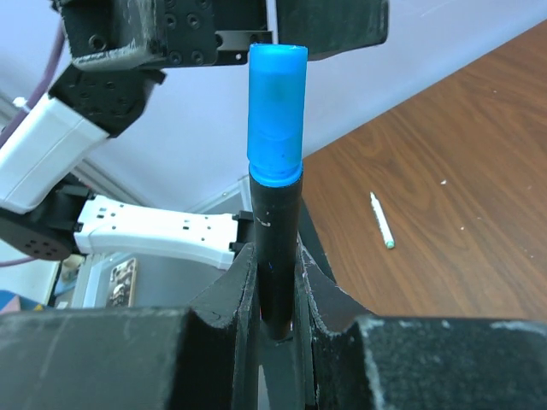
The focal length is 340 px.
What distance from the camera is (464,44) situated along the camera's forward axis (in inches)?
25.30

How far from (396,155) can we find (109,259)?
0.715m

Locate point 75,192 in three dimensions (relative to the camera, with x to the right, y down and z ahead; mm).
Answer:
(-254, -22, 413)

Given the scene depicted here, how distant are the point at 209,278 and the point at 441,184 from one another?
17.34 inches

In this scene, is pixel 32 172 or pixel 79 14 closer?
pixel 79 14

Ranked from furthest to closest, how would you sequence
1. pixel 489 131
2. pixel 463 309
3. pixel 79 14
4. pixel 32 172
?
pixel 489 131
pixel 463 309
pixel 32 172
pixel 79 14

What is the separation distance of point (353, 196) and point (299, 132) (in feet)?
1.705

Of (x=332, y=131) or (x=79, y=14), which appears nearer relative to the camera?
(x=79, y=14)

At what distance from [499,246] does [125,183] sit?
0.676m

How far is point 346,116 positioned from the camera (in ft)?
2.315

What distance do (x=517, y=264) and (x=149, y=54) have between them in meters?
0.469

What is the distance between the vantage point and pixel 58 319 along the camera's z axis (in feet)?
0.110

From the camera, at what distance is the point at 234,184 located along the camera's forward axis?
770 mm

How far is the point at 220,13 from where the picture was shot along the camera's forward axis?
168 millimetres

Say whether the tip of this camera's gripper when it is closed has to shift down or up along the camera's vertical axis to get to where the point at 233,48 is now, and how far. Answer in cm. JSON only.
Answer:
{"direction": "up", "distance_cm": 10.0}

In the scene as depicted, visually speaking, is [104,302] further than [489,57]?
Yes

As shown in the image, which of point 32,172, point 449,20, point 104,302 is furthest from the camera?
point 104,302

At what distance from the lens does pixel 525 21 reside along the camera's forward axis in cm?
62.6

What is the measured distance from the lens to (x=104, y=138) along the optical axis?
0.288 metres

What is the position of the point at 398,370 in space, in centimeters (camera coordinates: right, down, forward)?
(1.1, 1.5, 3.1)

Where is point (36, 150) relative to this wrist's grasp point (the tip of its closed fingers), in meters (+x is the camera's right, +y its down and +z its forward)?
(-0.219, -0.072, 0.150)

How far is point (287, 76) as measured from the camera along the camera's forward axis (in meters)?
0.080

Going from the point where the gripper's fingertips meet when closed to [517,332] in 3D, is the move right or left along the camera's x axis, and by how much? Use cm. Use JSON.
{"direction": "right", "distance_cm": 2.5}

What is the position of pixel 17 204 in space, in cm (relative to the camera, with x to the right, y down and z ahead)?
(-27.4, -0.6, 34.7)

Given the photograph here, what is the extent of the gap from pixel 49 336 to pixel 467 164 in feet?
1.924

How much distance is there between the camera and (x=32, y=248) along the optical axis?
1.286 ft

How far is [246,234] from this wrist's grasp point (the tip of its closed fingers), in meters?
0.303
